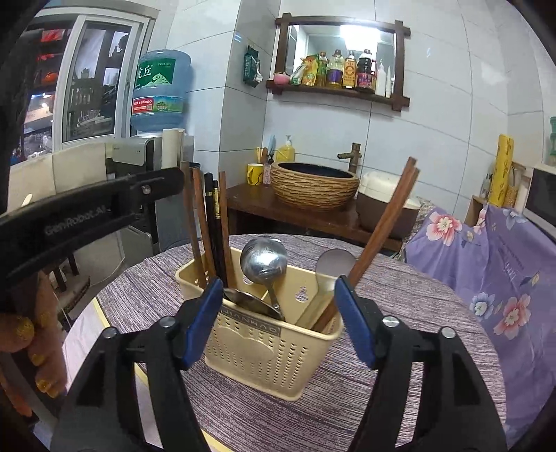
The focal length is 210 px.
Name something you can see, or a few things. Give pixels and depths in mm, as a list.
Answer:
- round purple table [417,313]: 328 mm
- cream perforated utensil basket [268,351]: 156 mm

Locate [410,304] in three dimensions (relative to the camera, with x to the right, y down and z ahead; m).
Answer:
(0.269, 0.163, 0.355)

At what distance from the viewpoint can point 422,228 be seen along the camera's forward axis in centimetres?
62.5

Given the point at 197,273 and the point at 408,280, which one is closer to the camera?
the point at 197,273

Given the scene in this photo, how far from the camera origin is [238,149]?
0.995 m

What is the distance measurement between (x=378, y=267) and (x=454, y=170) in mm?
871

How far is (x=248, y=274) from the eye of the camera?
0.199 metres

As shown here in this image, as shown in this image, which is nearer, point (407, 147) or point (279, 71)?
point (407, 147)

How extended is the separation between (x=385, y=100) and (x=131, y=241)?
4.728ft

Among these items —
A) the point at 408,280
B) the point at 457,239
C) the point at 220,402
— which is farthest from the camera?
the point at 457,239

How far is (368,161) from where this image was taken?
1015 mm

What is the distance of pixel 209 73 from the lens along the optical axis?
0.754 m

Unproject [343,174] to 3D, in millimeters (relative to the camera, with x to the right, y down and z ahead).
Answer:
(306, -237, 968)

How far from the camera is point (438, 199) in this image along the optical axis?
91.9 cm

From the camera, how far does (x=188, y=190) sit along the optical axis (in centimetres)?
17.2

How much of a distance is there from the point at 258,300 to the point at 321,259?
0.219 feet

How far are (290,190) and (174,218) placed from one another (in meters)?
0.563

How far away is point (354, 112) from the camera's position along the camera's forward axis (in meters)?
0.953
